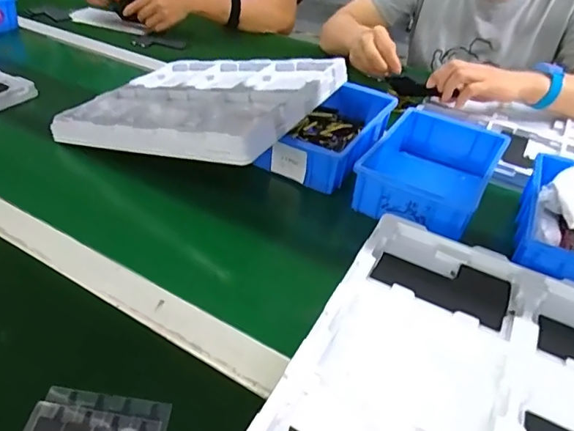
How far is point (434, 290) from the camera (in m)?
0.405
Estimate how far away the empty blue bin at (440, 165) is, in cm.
58.2
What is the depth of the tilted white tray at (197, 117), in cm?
64.4
